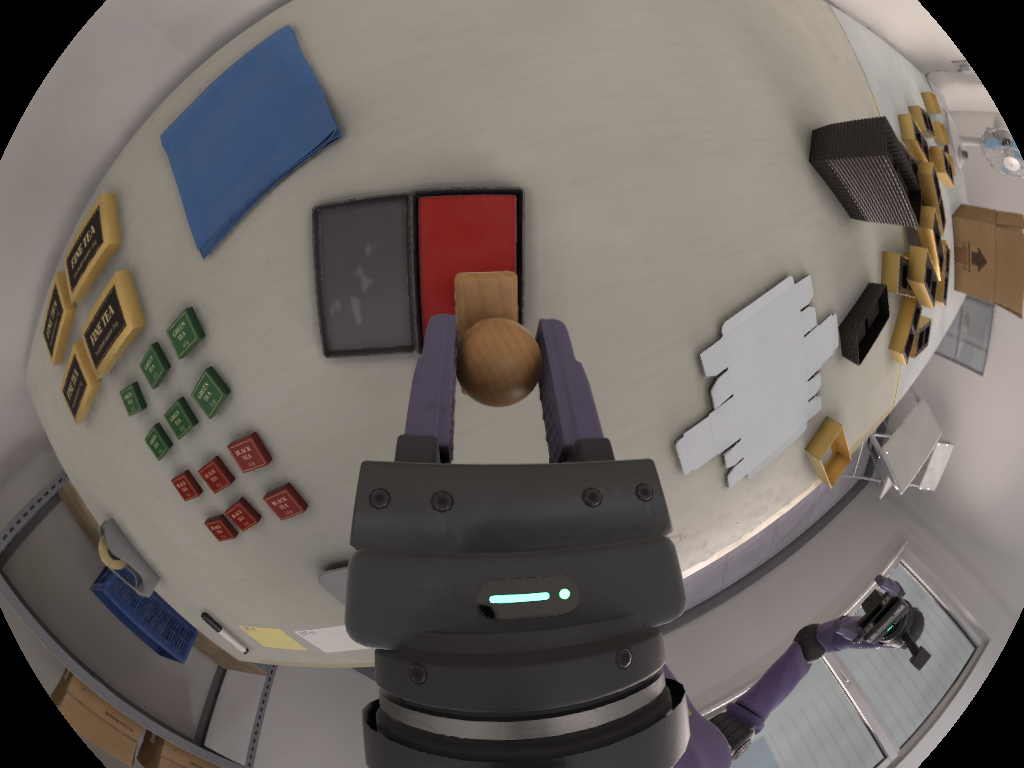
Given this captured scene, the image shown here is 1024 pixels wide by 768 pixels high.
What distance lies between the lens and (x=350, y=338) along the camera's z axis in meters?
0.220

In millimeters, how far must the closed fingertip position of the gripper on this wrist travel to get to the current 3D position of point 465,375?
27

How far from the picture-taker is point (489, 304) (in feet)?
0.513

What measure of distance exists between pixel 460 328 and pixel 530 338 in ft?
0.186

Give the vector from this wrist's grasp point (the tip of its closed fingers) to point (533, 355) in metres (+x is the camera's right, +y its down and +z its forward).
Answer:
(0.013, 0.010, -0.018)

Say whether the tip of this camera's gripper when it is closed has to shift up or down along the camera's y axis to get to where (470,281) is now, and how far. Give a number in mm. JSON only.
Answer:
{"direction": "up", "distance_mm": 28}

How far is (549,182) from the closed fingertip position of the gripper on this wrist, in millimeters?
143

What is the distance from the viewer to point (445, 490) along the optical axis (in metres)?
0.066

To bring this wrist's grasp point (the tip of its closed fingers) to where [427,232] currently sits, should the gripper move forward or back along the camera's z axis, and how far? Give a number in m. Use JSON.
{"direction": "forward", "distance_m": 0.064}

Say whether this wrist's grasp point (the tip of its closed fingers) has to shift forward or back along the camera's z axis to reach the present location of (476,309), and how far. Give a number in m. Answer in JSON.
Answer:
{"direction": "forward", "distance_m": 0.028}

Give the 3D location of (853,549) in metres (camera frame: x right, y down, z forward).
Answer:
(2.700, 1.308, 1.426)

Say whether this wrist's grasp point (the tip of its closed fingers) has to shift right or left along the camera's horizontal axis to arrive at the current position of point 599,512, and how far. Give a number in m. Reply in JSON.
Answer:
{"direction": "right", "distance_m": 0.024}

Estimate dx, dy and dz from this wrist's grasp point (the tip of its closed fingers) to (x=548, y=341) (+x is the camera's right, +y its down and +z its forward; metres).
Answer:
(0.019, 0.005, -0.013)

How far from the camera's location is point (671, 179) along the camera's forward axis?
0.208 meters

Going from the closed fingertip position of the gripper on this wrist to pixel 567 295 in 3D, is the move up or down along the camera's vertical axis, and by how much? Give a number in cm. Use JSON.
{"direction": "up", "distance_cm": 4.3}

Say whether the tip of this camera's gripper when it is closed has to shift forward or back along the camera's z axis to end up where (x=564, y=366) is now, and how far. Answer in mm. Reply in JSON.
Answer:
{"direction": "back", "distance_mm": 21}

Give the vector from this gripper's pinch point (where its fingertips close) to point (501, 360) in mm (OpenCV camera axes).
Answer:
(3, 12, -23)

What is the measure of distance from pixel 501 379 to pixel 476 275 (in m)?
0.068

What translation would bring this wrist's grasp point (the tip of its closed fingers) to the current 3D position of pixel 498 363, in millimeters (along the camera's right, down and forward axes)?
(2, 13, -23)
